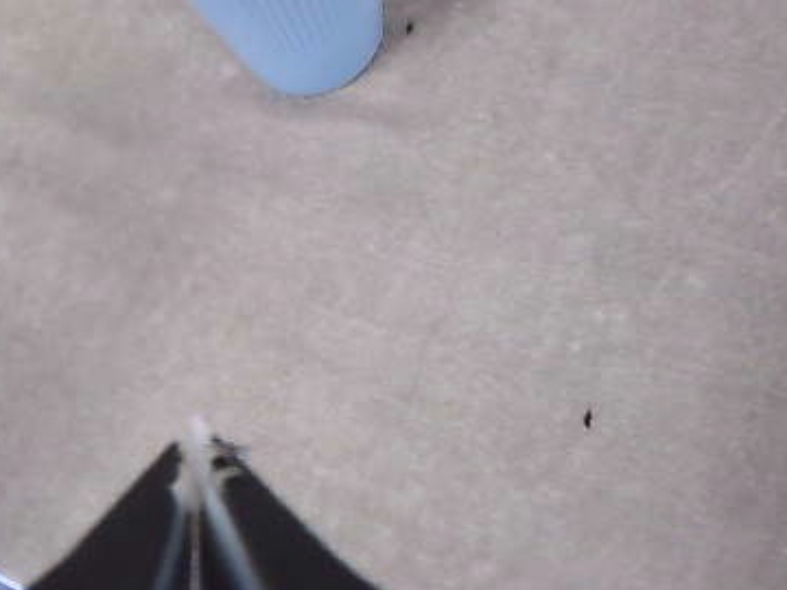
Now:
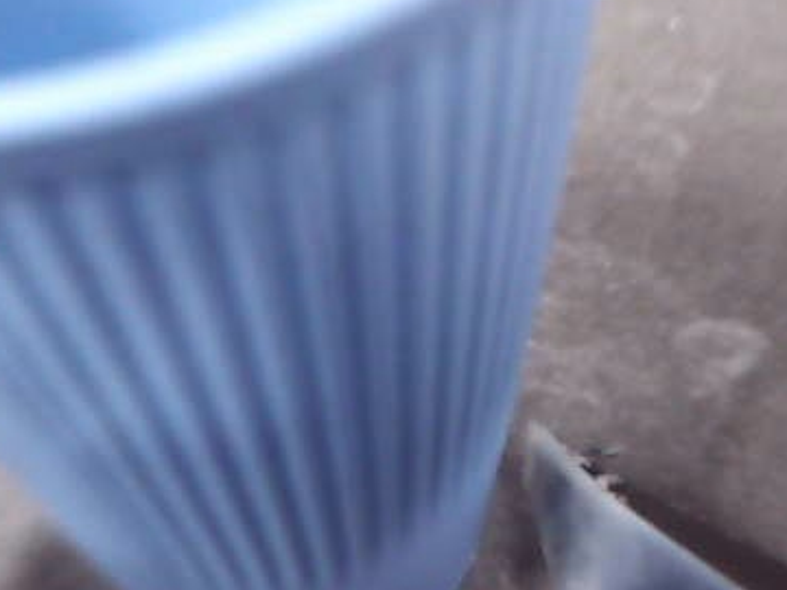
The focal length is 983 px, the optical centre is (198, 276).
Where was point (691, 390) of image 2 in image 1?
out of view
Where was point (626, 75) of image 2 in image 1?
out of view
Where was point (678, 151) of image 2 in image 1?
out of view
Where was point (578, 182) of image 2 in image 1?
out of view
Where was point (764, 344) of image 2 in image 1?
out of view
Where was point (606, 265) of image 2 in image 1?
out of view
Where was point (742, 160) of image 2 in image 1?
out of view
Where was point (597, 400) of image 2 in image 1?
out of view
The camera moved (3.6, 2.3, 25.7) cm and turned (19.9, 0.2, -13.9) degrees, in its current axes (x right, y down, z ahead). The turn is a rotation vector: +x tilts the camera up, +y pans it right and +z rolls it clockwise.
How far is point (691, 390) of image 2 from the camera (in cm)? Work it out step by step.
Match in image 1: out of view, so can't triangulate
Depth by eye ≈ 15.1 cm
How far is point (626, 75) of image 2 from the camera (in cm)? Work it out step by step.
Match in image 1: out of view, so can't triangulate
Depth by eye ≈ 20.5 cm
